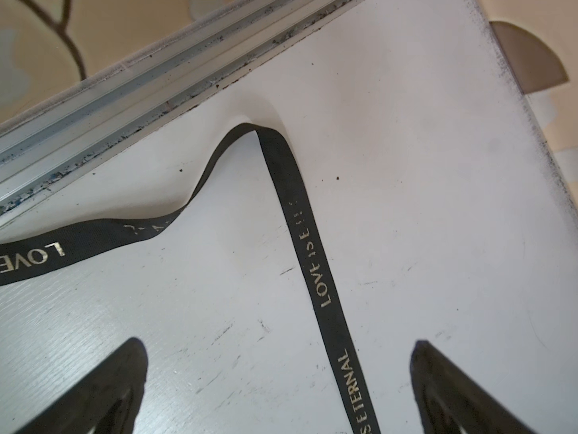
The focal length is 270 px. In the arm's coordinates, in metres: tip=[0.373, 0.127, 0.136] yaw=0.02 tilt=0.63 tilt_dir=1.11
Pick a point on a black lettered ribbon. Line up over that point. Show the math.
Black lettered ribbon: at (13, 262)
Going straight down, the gripper lands at: (226, 287)
Gap right in the image ~ -0.136 m
Gap up in the image ~ 0.024 m
Image right, in the arm's axes = (cos(yaw), sin(yaw)) = (cos(0.02), sin(0.02)) = (1.000, 0.020)
Image up, in the arm's axes = (-sin(yaw), cos(yaw)) = (-0.020, 1.000)
Move = gap right * image right + gap up * image up = -0.136 * (1.000, 0.020) + 0.024 * (-0.020, 1.000) = (-0.136, 0.021) m
Target = tip + move = (0.373, 0.127) + (-0.136, 0.021) = (0.237, 0.148) m
Distance to move = sqrt((-0.136)**2 + 0.021**2) = 0.138 m
Lined up to begin with (within 0.02 m)? 0.138 >= 0.02, so no
